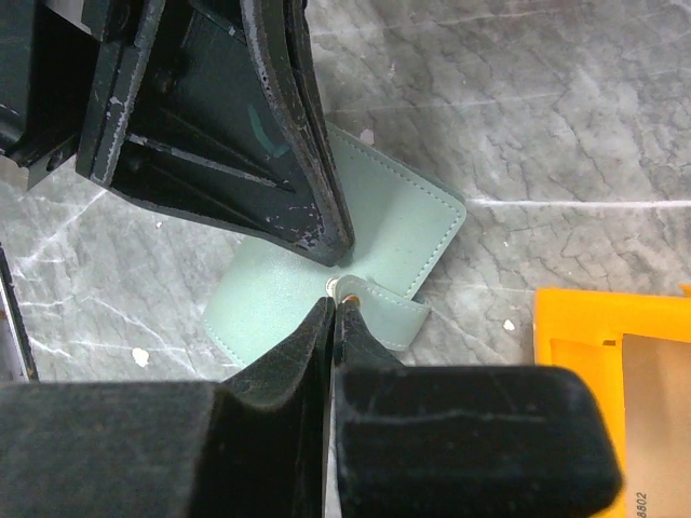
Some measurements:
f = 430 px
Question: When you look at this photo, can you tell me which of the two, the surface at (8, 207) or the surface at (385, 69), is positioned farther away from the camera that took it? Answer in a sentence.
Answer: That would be the surface at (8, 207).

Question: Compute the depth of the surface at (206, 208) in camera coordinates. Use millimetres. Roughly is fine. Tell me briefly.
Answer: Approximately 138 mm.

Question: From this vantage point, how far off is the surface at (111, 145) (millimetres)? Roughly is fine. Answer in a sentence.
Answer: I'd estimate 110 mm.

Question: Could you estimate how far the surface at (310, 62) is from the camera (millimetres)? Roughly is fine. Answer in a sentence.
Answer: I'd say 125 mm.

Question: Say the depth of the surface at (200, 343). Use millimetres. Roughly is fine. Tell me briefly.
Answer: 209 mm.

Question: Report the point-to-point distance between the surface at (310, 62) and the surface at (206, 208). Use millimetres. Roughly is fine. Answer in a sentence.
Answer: I'd say 56 mm.

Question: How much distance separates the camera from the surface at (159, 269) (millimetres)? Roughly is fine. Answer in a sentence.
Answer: The depth is 215 mm.

